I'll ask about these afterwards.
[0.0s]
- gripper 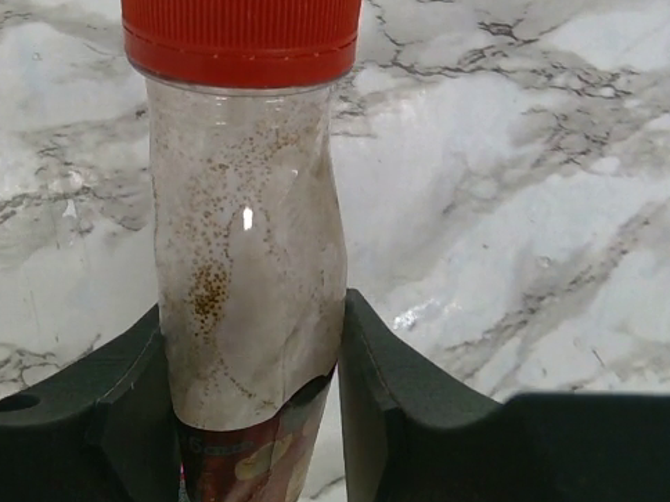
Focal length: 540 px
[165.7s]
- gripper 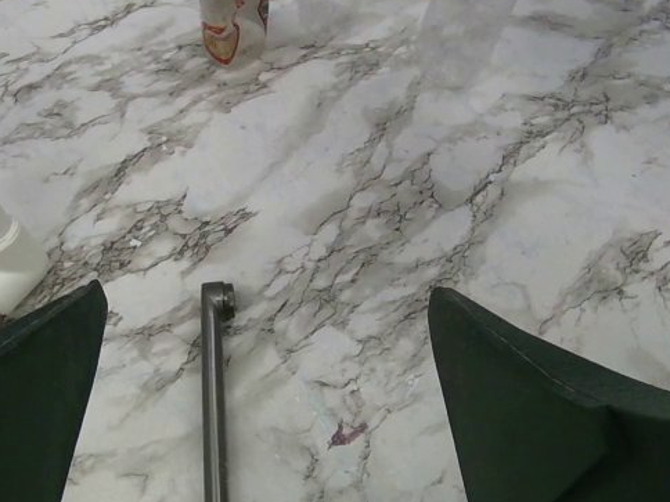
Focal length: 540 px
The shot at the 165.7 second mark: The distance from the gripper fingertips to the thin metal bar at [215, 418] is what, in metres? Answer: 0.195 m
